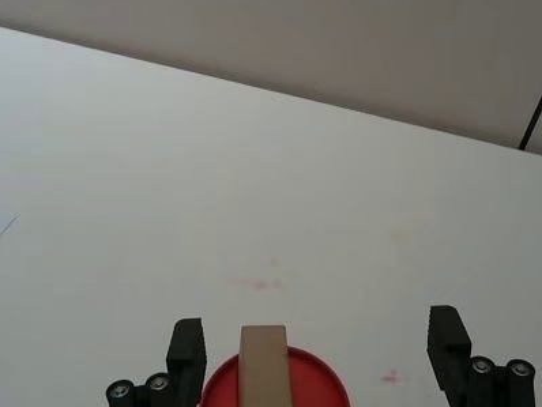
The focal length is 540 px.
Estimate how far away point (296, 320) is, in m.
0.287
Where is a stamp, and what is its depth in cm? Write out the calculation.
Location: (264, 387)
Edges: (238, 389), (290, 387)
Apparent size = sqrt((290 - 238)^2 + (389 - 387)^2) = 52 px
True size: about 2.0 cm
Distance = focal length * true size / apparent size = 540 * 2.0 / 52 = 20.8 cm
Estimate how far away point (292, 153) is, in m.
0.379
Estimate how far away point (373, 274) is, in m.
0.315
